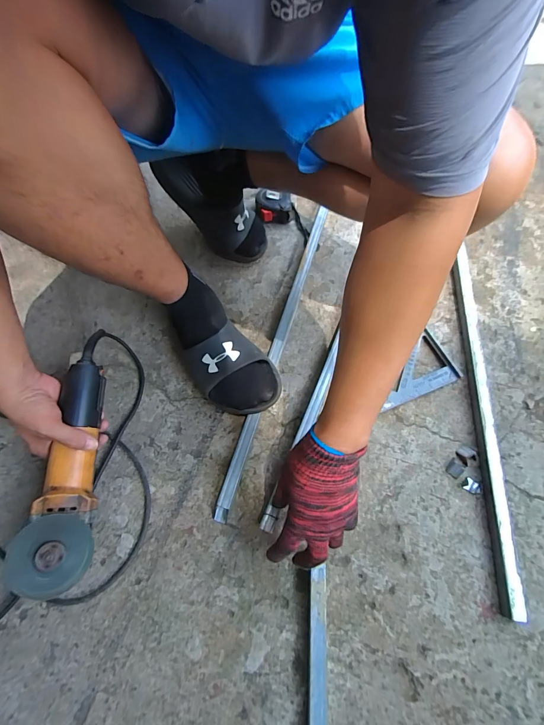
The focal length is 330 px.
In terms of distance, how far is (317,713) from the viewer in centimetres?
36.2

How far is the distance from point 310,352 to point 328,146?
1.008ft

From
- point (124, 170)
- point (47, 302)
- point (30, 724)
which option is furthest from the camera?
point (47, 302)

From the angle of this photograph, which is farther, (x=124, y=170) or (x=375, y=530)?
(x=375, y=530)

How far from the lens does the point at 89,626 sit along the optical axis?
0.412 meters

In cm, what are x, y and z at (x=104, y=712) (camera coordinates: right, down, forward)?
(-19.1, 39.8, 37.8)

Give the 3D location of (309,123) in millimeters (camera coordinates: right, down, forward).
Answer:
(43, -273, 379)

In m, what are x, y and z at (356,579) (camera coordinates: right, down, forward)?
(0.111, 0.287, 0.438)

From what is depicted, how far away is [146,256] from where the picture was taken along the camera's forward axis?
35.5 centimetres

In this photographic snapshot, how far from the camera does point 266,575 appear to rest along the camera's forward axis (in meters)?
0.439

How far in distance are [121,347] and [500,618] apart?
675 mm

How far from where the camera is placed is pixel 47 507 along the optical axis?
39.8cm

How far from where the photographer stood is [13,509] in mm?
473

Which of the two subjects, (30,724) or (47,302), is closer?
(30,724)

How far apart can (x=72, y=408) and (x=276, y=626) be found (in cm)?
38.4

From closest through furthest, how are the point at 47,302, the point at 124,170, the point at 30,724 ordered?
the point at 124,170 → the point at 30,724 → the point at 47,302

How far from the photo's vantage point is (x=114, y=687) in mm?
388

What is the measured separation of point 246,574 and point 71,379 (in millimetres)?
354

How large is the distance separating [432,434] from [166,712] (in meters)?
0.492

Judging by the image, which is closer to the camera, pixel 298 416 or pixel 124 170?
pixel 124 170

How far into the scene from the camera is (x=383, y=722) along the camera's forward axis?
14.77 inches

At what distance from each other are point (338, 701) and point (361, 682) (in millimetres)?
33

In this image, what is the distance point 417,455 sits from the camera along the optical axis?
51.1 centimetres
